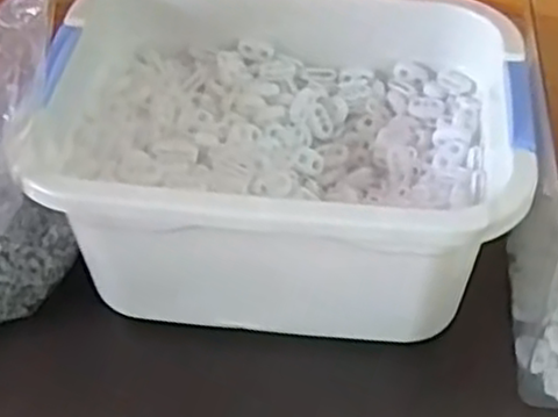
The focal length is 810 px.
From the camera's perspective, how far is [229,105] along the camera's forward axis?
48.9cm

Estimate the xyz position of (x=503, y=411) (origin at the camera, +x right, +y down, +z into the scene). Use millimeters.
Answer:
(123, 111, 430)

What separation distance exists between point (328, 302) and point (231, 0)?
19.9 cm

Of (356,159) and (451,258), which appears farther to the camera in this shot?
(356,159)

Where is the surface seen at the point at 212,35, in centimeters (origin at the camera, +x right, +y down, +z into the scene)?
(-4.0, -10.4, 51.3)

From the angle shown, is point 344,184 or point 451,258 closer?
point 451,258

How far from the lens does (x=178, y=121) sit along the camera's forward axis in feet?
1.526

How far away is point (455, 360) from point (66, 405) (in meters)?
0.251

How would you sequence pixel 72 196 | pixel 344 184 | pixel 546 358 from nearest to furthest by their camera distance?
pixel 72 196, pixel 546 358, pixel 344 184

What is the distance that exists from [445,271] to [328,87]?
15.2 cm

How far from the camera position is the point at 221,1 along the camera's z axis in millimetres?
506

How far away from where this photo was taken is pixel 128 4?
49.9 centimetres

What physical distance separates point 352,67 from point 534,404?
0.765 ft

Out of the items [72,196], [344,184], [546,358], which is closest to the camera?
[72,196]

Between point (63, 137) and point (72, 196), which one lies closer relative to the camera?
point (72, 196)

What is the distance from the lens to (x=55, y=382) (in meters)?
0.514

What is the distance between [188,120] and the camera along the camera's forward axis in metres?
0.468

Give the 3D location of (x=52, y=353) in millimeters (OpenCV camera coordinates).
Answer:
(-139, 90, 504)

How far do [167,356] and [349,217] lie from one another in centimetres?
19.0

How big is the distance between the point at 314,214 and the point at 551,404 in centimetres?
18.0

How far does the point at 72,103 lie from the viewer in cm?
46.7

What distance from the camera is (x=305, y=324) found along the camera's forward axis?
43.6cm

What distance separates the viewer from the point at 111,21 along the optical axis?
0.494 m
